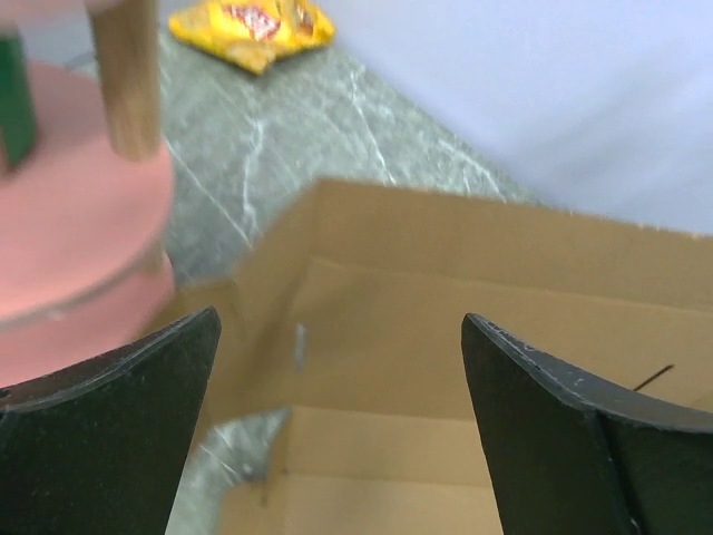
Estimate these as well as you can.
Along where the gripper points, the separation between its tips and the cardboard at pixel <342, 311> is 8.6 centimetres.
